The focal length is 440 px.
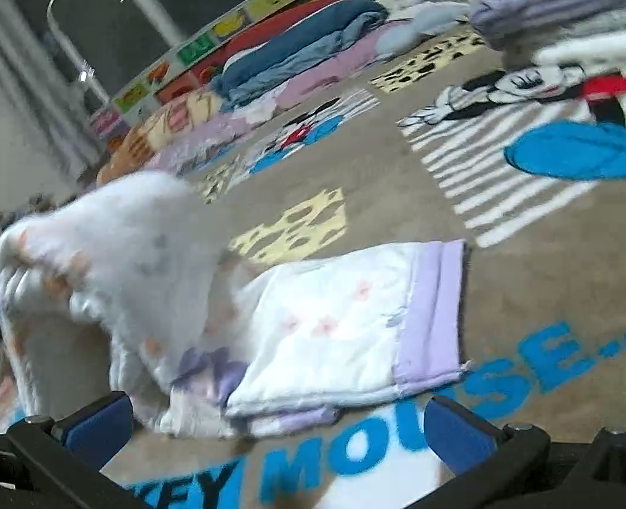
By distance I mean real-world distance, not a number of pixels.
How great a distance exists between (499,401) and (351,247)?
18.7cm

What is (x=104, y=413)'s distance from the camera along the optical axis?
107 mm

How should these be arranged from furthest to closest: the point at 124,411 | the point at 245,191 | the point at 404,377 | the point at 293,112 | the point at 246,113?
the point at 246,113 > the point at 293,112 > the point at 245,191 > the point at 404,377 > the point at 124,411

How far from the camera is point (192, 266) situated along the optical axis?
24.7 centimetres

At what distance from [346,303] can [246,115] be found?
3.814ft

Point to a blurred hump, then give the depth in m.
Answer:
(117, 253), 0.190 m

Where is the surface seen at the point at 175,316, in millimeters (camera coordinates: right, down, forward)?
(-66, 29, 206)

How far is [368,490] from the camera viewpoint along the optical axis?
15.0 centimetres

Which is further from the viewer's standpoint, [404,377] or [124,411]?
[404,377]

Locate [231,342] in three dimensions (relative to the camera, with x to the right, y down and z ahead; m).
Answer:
(-0.043, 0.046, 0.228)

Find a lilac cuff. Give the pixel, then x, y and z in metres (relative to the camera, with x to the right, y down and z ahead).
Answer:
[430,319], at (0.054, 0.029, 0.196)

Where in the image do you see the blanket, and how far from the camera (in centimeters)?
[553,271], 18.4 centimeters

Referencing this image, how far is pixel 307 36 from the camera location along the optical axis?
1.23m

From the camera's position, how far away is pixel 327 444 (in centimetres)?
18.0

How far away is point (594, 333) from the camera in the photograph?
14.5cm

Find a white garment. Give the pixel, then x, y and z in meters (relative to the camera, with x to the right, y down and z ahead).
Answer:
[332, 331], at (0.010, 0.037, 0.213)

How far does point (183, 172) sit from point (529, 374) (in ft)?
4.23

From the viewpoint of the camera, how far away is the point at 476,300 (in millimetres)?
201

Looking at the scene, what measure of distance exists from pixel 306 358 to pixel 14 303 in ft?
0.49

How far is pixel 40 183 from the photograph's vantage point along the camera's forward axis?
1883mm

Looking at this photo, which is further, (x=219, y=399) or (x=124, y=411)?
(x=219, y=399)
